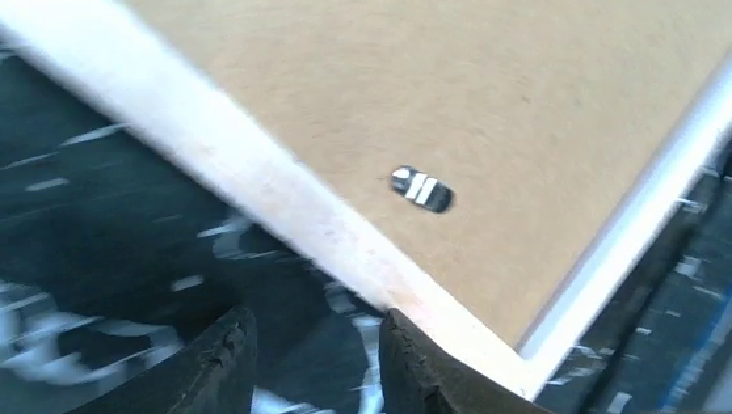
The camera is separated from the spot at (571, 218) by 0.20 meters.
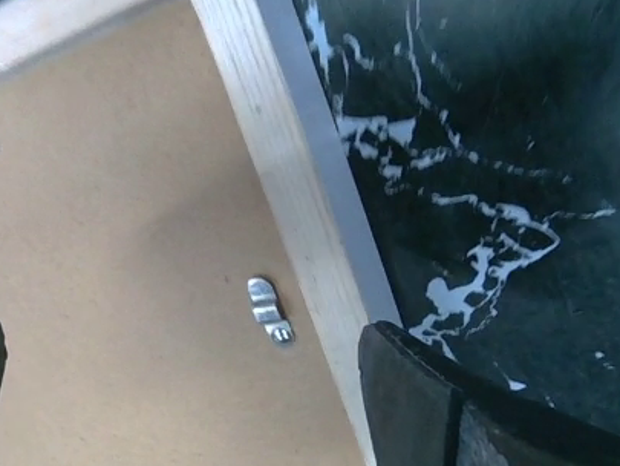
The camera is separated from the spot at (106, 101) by 0.18 meters.
